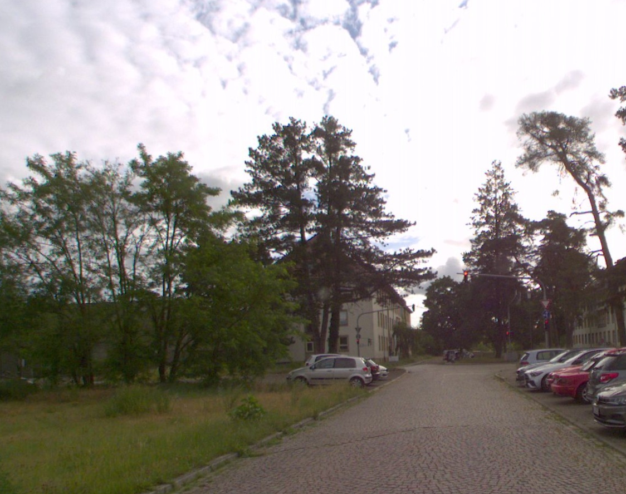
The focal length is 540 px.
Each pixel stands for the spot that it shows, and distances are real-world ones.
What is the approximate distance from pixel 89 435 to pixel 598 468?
10030 mm

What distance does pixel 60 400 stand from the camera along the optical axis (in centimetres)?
1994

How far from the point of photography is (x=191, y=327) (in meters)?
23.2

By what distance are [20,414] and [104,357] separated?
7.43 metres

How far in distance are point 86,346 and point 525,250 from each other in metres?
55.0

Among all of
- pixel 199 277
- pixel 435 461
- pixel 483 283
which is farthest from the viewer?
pixel 483 283

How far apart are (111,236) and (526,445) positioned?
19.6 m

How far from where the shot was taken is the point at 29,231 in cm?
2466

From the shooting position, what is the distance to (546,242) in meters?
59.2

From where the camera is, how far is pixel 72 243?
26.8 metres

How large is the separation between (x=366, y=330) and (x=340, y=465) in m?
66.3

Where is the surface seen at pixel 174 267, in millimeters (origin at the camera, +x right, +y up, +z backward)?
(-5054, -930, -23065)

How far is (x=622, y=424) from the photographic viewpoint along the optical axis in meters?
7.76

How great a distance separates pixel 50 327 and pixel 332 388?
11802mm

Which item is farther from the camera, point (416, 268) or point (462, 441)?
point (416, 268)

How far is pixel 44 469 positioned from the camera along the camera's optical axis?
25.8ft

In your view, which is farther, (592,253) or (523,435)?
(592,253)

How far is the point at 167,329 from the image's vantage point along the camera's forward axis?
24240mm

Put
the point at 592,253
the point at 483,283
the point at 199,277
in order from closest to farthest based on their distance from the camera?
the point at 199,277 < the point at 592,253 < the point at 483,283

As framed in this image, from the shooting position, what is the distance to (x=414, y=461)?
6.85 m

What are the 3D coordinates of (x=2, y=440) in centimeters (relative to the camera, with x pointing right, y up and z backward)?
(-607, -394, -1223)

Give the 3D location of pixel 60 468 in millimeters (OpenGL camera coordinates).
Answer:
(-3301, -2978, -7906)

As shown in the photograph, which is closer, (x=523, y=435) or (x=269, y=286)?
(x=523, y=435)
